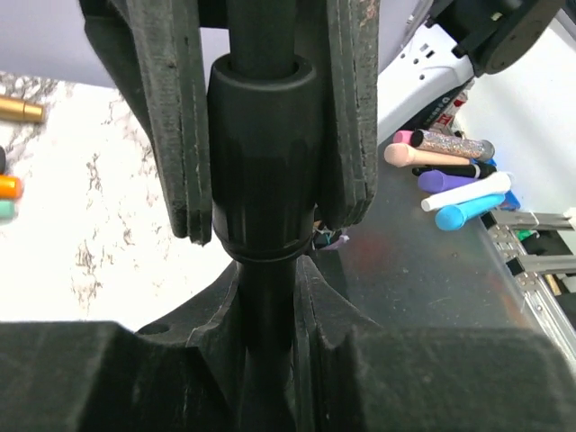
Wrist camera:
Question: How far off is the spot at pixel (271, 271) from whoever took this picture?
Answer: About 0.091m

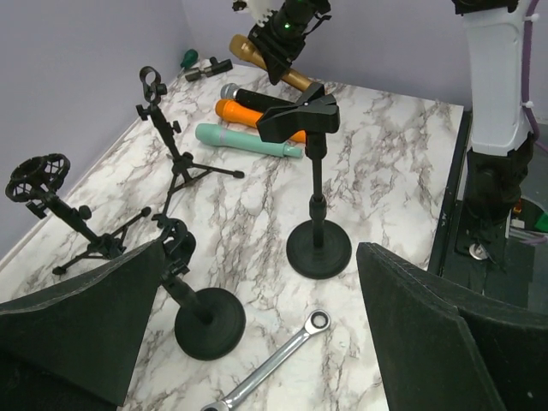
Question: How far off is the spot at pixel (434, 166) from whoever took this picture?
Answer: About 0.654m

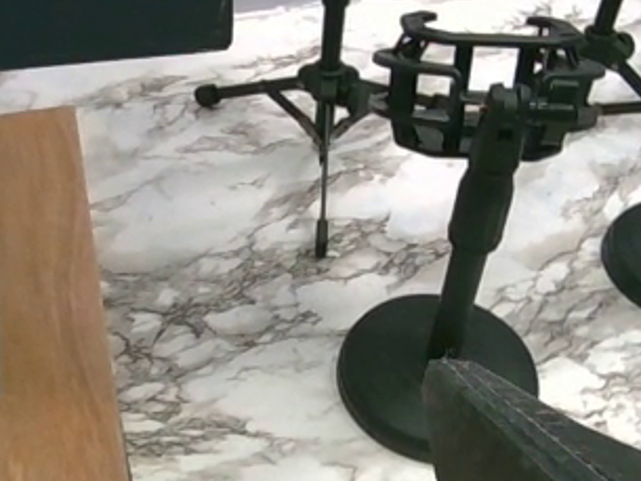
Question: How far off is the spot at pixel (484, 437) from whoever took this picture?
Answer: About 0.120m

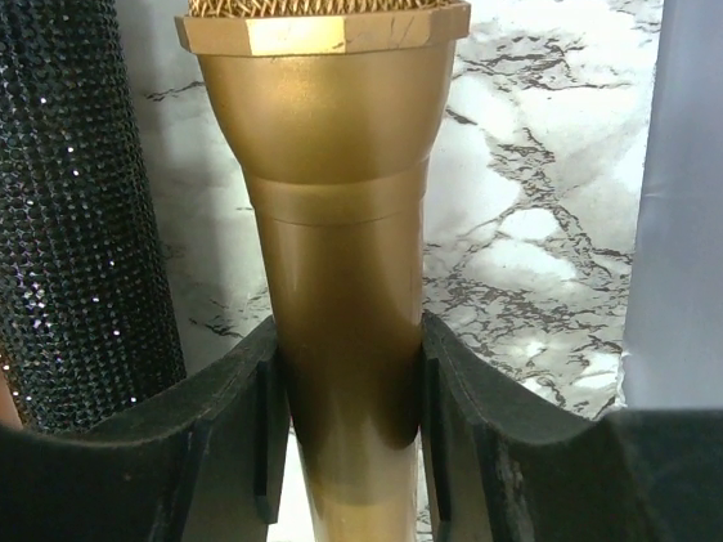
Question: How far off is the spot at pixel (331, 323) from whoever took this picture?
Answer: About 0.105m

